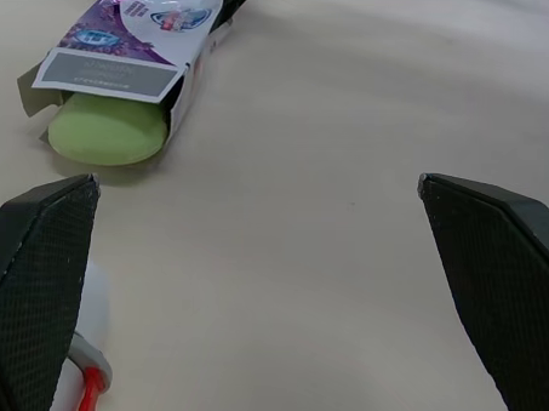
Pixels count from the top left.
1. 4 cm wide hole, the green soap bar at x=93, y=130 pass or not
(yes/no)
Yes.
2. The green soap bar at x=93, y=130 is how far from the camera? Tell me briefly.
Measured from the camera, the green soap bar at x=93, y=130 is 20 cm away.
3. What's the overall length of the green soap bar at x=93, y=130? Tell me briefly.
Along its longest axis, the green soap bar at x=93, y=130 measures 5 cm.
